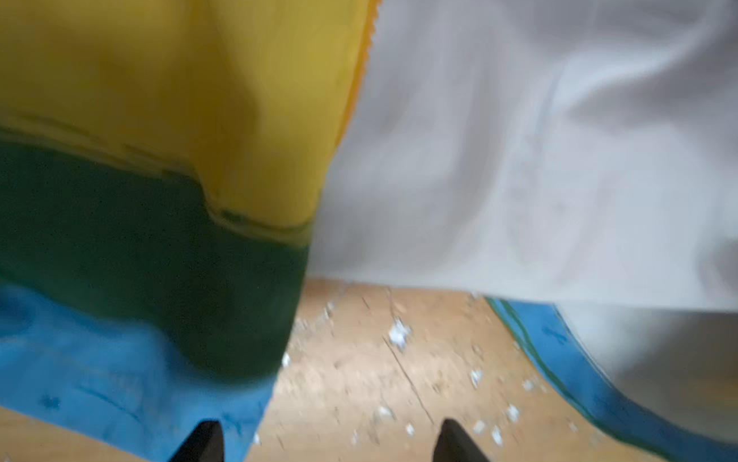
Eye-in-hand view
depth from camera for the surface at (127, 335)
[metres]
It's roughly 0.121 m from the lens.

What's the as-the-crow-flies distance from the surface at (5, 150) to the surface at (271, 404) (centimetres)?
About 12.0 cm apart.

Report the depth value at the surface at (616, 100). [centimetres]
It's about 12.9 cm away.

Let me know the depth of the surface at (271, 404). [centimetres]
That's 15.0 cm.

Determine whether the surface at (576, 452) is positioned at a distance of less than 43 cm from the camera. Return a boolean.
true

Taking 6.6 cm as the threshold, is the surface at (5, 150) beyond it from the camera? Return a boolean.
true

